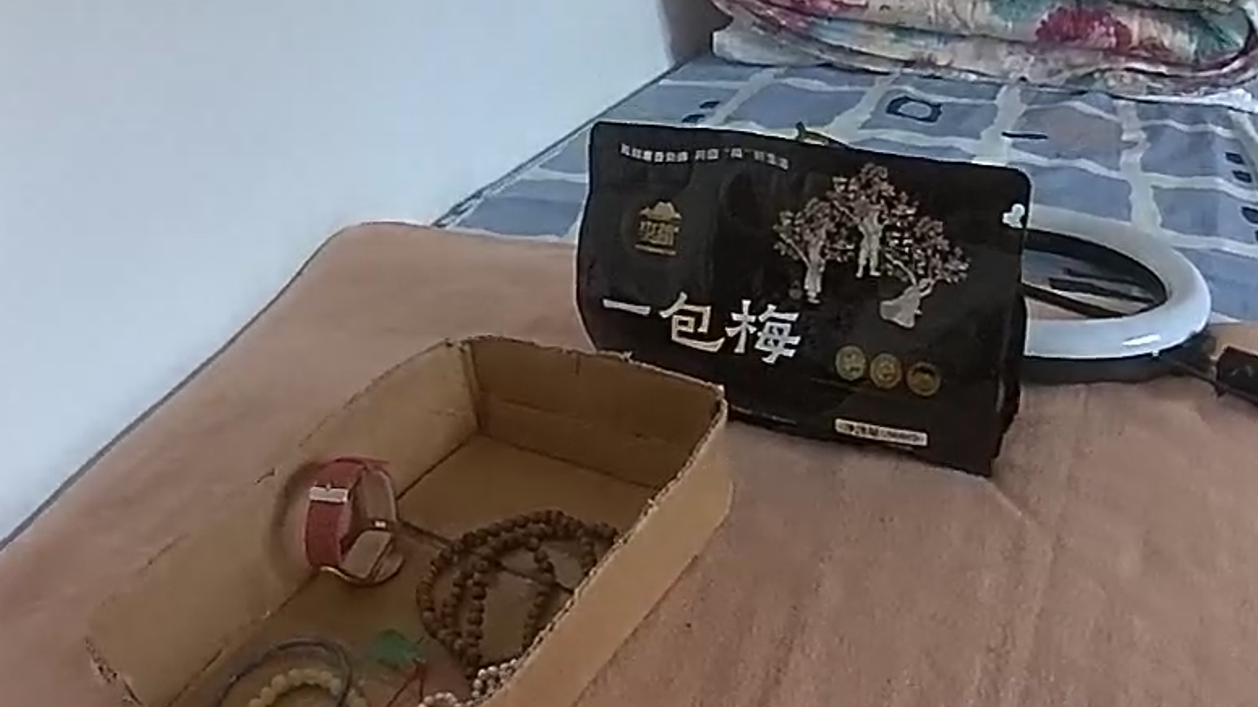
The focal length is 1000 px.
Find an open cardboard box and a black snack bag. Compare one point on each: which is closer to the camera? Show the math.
Open cardboard box: pixel (557, 635), depth: about 33.6 cm
Black snack bag: pixel (808, 311), depth: about 49.3 cm
Depths: 33.6 < 49.3
Closer: open cardboard box
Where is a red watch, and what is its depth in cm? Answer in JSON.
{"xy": [342, 521], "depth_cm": 40.3}
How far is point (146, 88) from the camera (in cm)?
52.5
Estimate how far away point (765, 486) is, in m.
0.49
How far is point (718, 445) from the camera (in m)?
0.42
